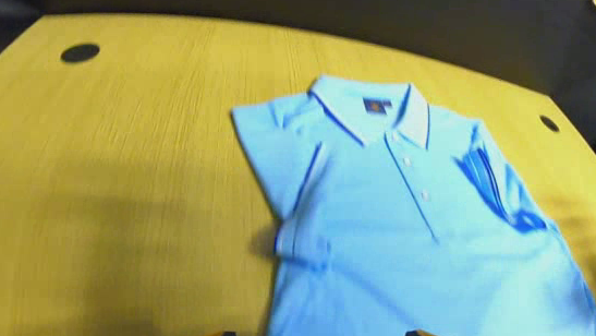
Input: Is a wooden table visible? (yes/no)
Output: Yes.
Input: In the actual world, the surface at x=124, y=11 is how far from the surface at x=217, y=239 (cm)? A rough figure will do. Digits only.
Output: 43
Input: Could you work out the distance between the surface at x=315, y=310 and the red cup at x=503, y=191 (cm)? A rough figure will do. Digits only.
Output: No red cup in view.
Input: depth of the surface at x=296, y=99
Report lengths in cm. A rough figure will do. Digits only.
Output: 40
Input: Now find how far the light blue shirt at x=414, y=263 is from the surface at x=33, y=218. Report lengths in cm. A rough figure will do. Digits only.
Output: 32
